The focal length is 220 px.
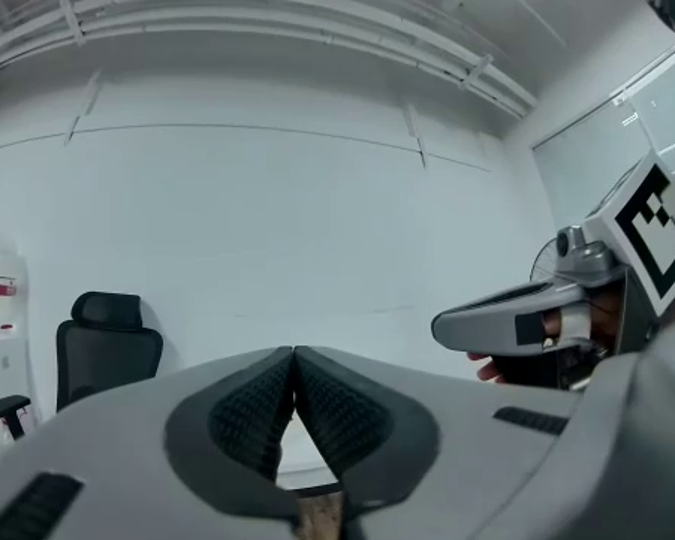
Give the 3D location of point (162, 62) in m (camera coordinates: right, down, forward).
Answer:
(-1.224, -1.516, 0.903)

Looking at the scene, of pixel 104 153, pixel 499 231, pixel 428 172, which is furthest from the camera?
pixel 499 231

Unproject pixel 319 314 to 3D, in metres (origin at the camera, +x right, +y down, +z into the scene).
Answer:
(-0.090, 0.235, 1.174)

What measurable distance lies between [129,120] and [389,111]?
1.935 meters

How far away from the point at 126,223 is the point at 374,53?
190.3 cm

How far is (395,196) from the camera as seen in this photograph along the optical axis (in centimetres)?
147.9

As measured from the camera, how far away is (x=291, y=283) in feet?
3.725

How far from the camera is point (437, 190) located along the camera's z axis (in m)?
1.656

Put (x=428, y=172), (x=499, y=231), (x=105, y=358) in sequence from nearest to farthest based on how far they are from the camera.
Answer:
(x=105, y=358)
(x=428, y=172)
(x=499, y=231)

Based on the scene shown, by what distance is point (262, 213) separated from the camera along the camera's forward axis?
1115mm

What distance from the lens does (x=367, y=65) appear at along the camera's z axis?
1615 millimetres

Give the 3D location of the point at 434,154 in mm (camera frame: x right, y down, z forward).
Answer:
(849, -934, 1718)

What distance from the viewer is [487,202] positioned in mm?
1916

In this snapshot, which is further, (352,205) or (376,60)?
(376,60)

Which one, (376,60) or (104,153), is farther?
(376,60)

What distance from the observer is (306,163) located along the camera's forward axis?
124.9 cm

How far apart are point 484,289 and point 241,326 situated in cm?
176.6

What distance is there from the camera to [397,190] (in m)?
1.493

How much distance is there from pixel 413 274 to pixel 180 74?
212.8 cm

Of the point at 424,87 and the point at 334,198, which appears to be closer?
the point at 334,198

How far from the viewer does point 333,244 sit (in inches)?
49.34

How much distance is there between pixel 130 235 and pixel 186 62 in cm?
137.9

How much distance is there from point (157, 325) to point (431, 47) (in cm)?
241.4
